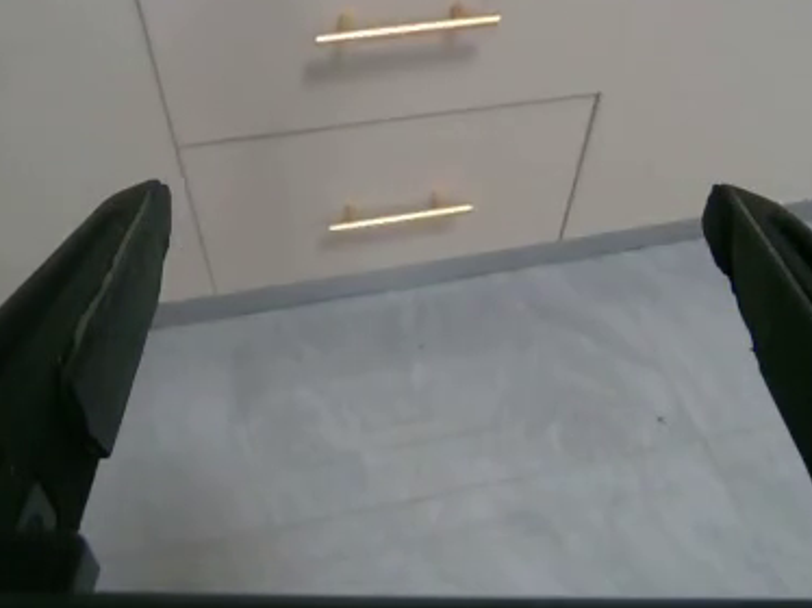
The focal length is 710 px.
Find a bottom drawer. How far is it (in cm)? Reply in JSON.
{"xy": [394, 176], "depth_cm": 76.6}
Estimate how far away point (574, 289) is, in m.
0.913
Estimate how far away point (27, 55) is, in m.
0.560
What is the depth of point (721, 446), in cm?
77.4
